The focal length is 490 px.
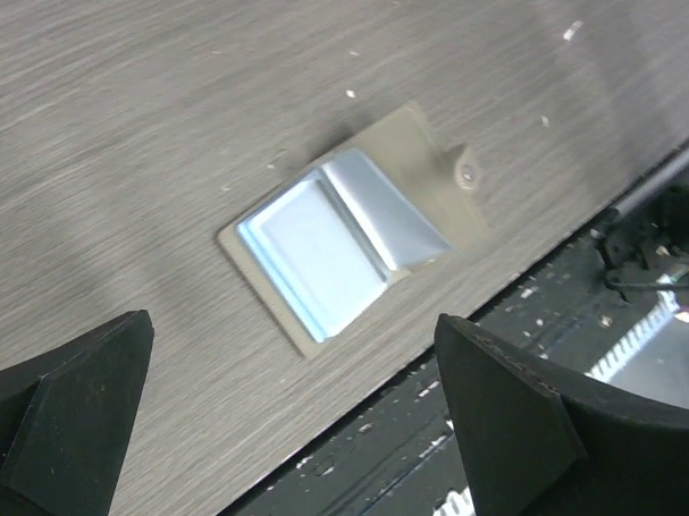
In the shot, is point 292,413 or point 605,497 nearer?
point 605,497

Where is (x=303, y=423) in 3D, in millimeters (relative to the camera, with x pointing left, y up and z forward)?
(28, -111, 328)

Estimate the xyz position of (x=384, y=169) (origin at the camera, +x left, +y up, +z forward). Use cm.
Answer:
(-2.4, 5.6, 31.5)

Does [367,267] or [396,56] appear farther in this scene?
[396,56]

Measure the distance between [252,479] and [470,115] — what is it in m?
0.31

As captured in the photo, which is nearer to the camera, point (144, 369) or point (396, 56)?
point (144, 369)

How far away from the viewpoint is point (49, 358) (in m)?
0.10

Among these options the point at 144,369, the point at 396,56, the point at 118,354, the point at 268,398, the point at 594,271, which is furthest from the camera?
the point at 594,271

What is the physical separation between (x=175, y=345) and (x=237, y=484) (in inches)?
3.93

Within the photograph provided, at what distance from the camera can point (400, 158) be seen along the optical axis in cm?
31.5

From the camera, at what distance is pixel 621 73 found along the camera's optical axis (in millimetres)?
478

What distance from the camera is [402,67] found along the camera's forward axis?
1.201 feet

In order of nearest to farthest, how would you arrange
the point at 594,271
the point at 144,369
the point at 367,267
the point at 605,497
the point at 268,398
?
the point at 605,497 < the point at 144,369 < the point at 268,398 < the point at 367,267 < the point at 594,271

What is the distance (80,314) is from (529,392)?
0.25m

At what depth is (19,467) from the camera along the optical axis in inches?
2.95

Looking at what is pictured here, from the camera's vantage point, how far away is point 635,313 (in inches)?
18.93

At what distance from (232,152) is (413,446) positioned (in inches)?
9.76

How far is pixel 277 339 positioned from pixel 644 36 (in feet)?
1.50

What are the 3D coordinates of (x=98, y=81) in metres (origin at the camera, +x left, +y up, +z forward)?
(0.142, 0.102, 0.270)

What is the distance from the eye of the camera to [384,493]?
1.166ft

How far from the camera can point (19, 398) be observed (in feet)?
0.25

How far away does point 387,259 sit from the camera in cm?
34.6

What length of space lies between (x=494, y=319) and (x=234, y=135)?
9.78 inches
